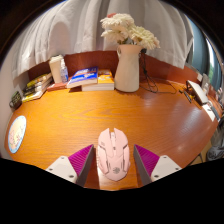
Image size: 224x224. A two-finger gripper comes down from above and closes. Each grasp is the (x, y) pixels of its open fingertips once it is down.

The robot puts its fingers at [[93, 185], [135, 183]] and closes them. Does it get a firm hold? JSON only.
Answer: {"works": false, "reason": "misses"}

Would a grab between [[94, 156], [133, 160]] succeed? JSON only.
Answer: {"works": true}

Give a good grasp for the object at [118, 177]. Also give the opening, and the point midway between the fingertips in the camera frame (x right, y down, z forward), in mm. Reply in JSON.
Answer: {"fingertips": [[93, 153], [131, 152]], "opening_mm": 87, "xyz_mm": [2, 94, 180]}

